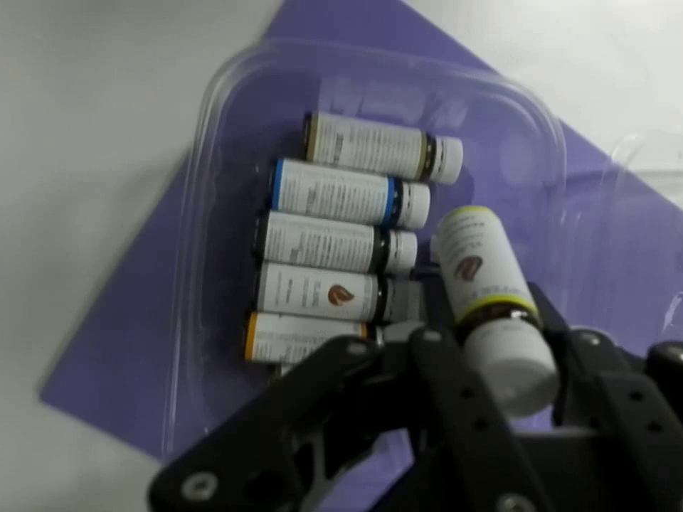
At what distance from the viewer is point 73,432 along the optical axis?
25.8 centimetres

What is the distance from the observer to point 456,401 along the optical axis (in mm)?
94

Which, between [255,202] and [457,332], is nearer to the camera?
[457,332]

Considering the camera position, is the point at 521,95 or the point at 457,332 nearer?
the point at 457,332

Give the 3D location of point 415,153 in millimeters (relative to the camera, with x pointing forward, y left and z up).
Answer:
(241, -34, 48)

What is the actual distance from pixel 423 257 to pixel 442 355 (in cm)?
13.7

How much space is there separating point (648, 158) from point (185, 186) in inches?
9.71

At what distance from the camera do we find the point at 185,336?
25.7cm

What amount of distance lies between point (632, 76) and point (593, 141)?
1.67 inches

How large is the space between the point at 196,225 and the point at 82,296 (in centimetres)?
6.2

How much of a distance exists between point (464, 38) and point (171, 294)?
0.194 m

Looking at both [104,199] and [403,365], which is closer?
[403,365]

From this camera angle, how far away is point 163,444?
0.852 ft

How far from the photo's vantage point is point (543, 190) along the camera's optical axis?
271mm

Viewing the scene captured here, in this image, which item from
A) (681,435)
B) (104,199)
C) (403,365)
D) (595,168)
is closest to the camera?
(681,435)

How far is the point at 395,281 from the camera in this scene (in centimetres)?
24.3

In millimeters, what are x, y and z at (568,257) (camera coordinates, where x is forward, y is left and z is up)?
(276, -124, -1)

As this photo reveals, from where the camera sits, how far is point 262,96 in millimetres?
255

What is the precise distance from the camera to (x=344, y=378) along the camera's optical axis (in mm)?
110

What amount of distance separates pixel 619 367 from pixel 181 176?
20.8cm

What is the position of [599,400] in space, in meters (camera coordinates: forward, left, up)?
(0.095, -0.049, -0.027)

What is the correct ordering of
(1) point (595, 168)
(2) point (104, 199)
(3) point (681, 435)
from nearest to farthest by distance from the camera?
(3) point (681, 435) → (2) point (104, 199) → (1) point (595, 168)

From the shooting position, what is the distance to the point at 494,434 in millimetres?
85
